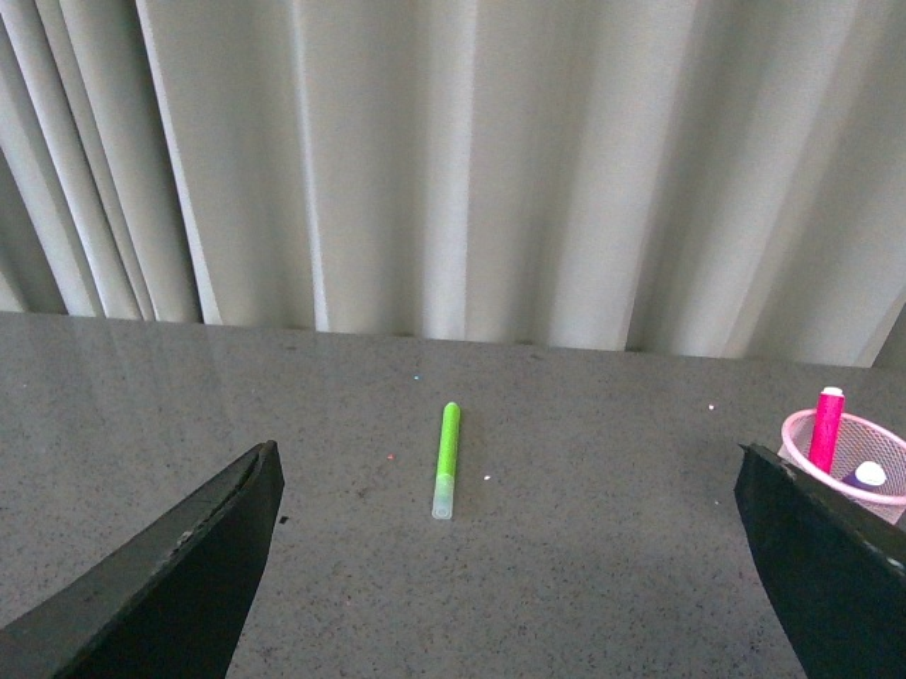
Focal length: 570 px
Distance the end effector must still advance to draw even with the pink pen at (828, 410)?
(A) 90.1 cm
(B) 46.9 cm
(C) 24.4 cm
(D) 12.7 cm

C

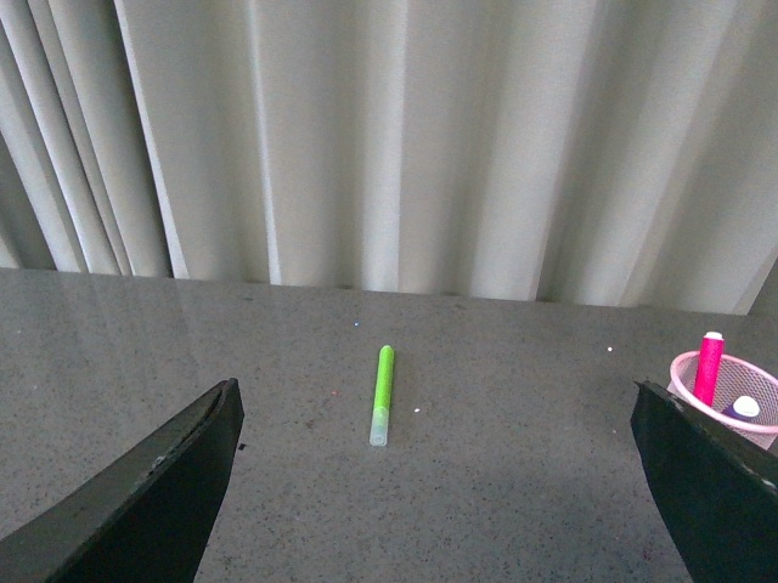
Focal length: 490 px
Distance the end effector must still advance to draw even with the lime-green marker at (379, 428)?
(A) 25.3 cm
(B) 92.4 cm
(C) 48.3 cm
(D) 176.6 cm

A

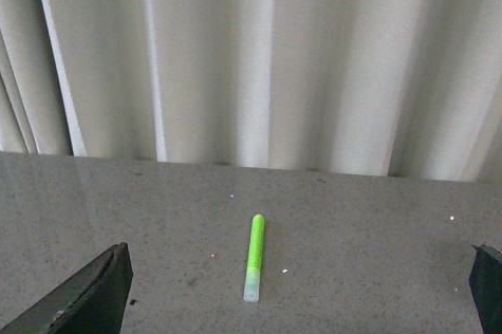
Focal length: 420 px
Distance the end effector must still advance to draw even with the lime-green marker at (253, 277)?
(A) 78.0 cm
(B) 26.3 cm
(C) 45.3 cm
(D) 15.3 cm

B

